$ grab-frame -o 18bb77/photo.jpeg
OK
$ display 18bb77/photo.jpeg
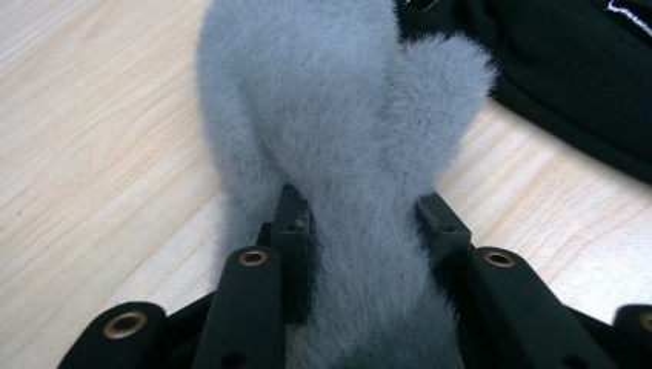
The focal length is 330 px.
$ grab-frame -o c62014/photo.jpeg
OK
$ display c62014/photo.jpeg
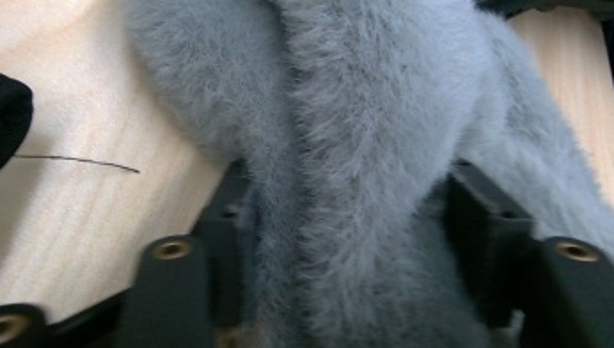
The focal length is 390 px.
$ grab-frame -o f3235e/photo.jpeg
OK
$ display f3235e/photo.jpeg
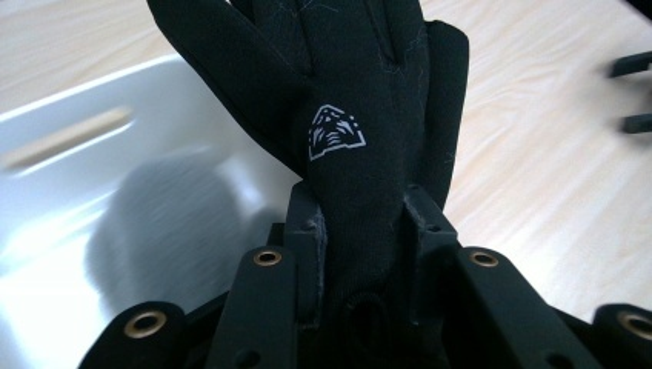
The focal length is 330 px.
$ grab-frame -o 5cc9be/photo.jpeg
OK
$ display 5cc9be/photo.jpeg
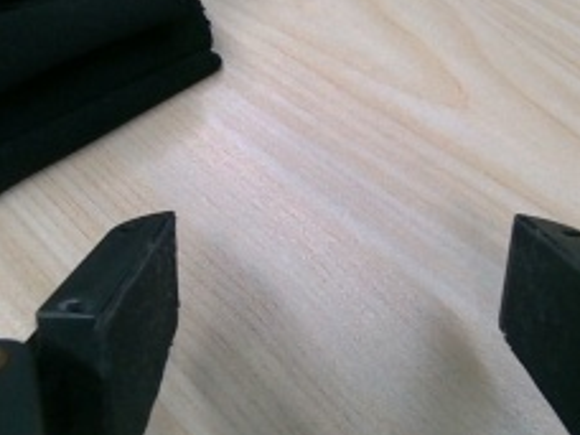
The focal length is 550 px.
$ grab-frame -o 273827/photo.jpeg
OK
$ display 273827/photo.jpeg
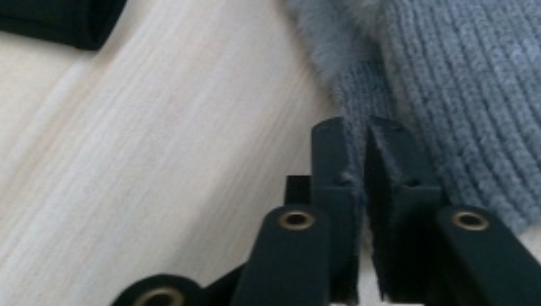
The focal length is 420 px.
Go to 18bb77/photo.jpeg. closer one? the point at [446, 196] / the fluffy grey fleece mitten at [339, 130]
the fluffy grey fleece mitten at [339, 130]
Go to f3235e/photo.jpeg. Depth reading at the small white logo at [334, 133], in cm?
10 cm
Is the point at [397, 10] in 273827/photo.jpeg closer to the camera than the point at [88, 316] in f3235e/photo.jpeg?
yep
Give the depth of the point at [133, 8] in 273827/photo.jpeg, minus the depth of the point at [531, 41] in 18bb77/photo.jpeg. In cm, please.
4 cm
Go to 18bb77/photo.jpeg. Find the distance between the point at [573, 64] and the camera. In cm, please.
12 cm
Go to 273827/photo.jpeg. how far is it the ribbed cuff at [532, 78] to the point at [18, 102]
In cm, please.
15 cm
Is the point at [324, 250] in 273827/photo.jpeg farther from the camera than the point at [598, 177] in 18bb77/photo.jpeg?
nope
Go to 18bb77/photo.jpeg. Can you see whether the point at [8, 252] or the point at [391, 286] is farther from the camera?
the point at [8, 252]
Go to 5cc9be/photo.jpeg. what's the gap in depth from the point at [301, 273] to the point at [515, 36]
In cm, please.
3 cm
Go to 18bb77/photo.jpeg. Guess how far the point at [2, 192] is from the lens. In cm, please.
14 cm
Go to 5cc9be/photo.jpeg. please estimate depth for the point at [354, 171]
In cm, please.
14 cm
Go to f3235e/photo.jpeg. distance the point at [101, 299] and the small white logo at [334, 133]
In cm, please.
22 cm
